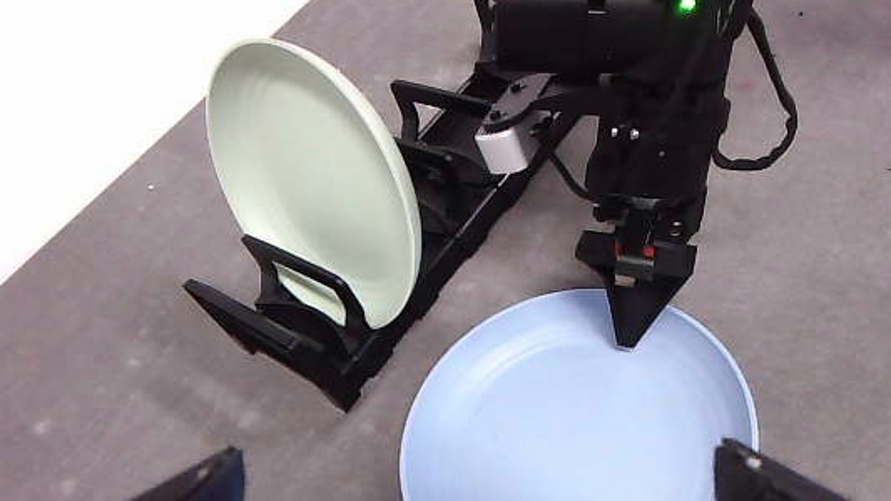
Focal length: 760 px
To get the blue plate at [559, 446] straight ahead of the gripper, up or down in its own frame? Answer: Down.
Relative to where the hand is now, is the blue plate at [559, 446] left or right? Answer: Right.
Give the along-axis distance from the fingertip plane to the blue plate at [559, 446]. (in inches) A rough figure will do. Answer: ~11 inches.
